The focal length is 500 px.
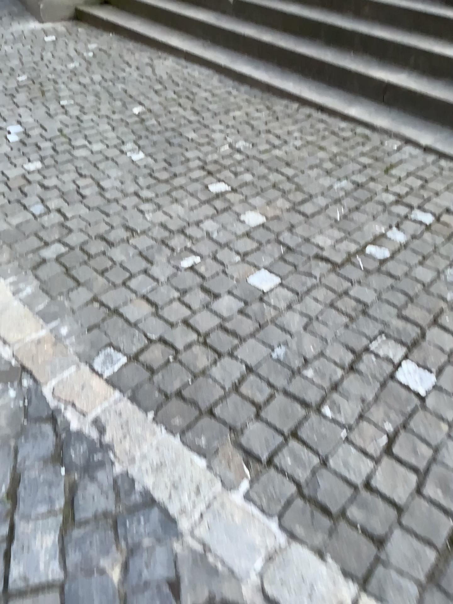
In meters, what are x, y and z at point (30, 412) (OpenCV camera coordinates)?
(-0.60, 0.36, 1.54)

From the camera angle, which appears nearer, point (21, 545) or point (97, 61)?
point (21, 545)

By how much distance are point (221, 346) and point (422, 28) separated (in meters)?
3.06

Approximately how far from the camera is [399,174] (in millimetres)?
2701

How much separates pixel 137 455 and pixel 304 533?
19.6 inches

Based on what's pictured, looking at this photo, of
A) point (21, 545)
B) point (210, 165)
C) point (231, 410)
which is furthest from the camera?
point (210, 165)

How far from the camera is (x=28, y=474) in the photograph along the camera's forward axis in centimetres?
137

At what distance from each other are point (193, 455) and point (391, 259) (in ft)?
3.97

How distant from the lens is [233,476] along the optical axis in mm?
1354

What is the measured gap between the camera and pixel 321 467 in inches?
54.1

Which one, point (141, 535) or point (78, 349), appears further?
point (78, 349)

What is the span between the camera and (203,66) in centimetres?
425

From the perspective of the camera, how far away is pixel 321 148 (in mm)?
2957

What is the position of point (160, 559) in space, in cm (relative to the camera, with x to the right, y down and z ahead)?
(-16, 63, 120)

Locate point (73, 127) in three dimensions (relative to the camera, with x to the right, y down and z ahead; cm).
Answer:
(-98, -108, 323)

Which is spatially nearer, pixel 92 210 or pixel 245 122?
pixel 92 210

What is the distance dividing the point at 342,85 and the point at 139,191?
1.87 metres

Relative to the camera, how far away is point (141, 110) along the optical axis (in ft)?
11.3

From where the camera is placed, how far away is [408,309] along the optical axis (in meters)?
1.88

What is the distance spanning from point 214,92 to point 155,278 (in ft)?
7.51

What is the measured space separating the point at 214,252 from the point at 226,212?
0.34 meters

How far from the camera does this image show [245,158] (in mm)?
2867

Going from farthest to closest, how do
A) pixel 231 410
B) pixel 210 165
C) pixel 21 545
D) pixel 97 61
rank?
pixel 97 61
pixel 210 165
pixel 231 410
pixel 21 545
